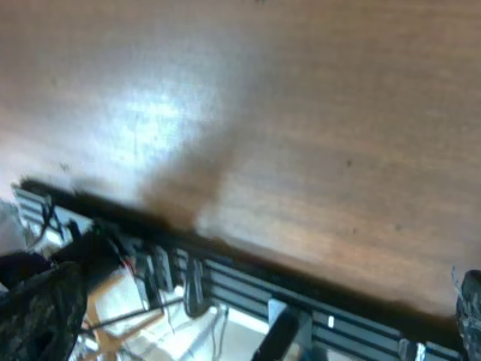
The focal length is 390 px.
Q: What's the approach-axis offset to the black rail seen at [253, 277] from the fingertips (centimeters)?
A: The black rail seen at [253, 277]: 22.9 cm.
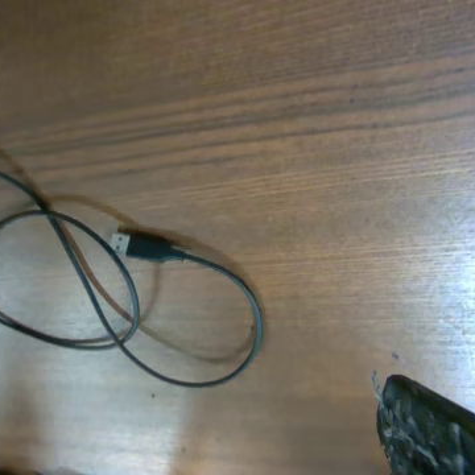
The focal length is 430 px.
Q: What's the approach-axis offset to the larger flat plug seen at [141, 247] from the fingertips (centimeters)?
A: The larger flat plug seen at [141, 247]: 17.5 cm.
